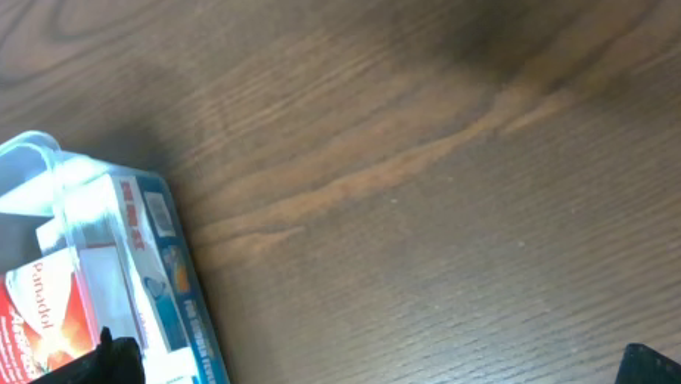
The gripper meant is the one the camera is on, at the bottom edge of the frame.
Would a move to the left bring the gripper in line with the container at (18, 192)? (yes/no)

Yes

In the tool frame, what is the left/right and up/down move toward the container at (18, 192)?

Left by 23.6cm and down by 5.0cm

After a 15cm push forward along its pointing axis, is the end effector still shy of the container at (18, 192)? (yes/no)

Yes

